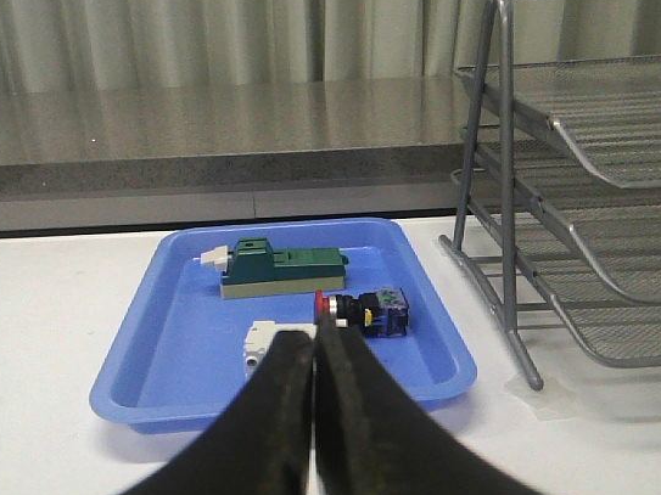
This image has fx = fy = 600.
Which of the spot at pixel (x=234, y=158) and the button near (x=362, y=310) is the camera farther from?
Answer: the spot at pixel (x=234, y=158)
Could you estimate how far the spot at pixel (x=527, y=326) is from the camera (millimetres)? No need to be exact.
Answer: 518 mm
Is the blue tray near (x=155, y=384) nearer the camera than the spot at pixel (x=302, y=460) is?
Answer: no
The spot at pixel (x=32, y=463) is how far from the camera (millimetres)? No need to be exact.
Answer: 386 mm
